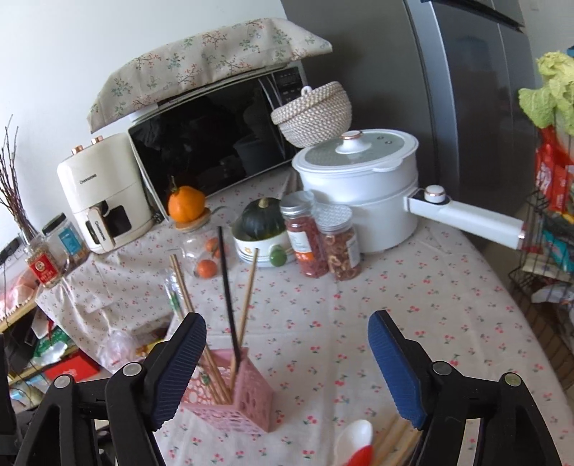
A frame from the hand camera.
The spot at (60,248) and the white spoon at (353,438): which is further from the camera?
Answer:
the spot at (60,248)
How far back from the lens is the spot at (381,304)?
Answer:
0.389 meters
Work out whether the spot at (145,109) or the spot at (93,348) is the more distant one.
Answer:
the spot at (93,348)
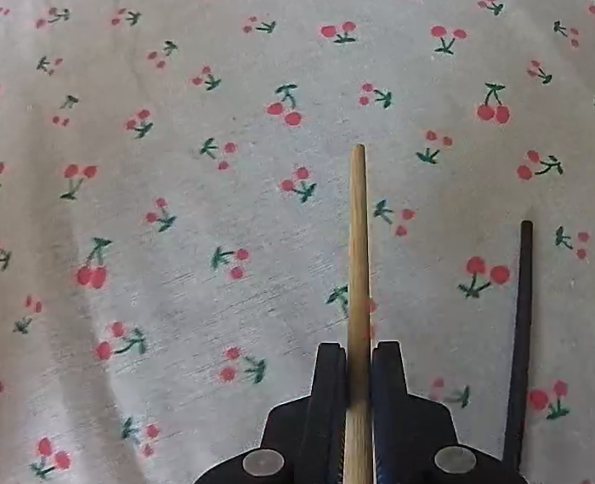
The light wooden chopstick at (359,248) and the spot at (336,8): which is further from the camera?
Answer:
the spot at (336,8)
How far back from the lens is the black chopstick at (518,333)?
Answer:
0.148 meters
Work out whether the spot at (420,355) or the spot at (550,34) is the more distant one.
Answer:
the spot at (550,34)
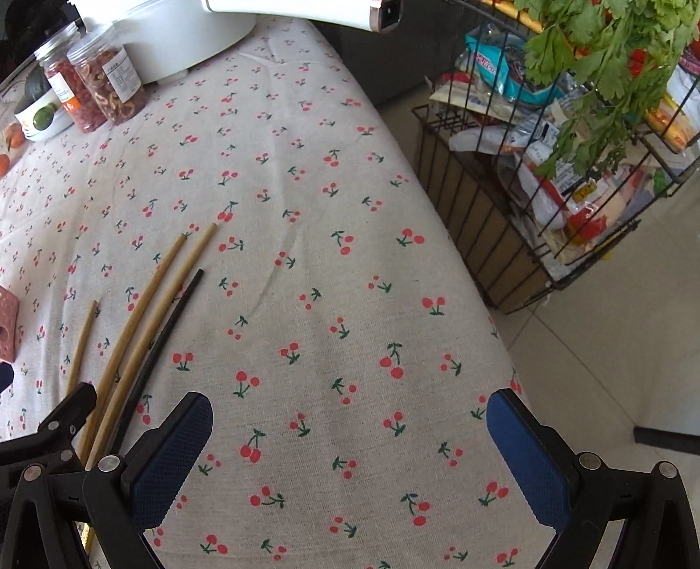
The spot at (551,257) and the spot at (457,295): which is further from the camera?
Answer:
the spot at (551,257)
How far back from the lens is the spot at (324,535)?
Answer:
0.130 meters
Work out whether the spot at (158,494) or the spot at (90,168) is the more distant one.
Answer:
the spot at (90,168)
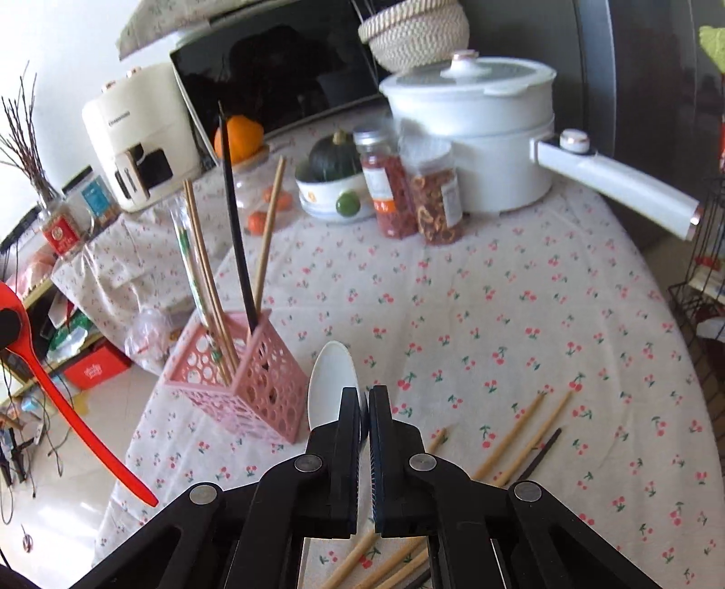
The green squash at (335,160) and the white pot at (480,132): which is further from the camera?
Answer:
the green squash
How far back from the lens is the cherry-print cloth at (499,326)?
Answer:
0.303 meters
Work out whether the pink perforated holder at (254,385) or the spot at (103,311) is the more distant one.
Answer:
the spot at (103,311)
